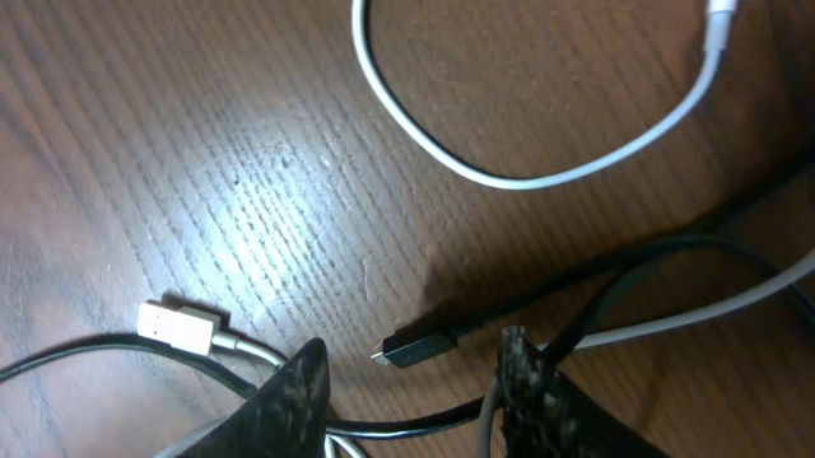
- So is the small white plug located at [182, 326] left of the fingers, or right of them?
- Easy: left.
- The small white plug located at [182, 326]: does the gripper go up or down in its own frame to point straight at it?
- Go down.
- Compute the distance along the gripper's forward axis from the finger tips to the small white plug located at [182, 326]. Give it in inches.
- About 1.8 inches.
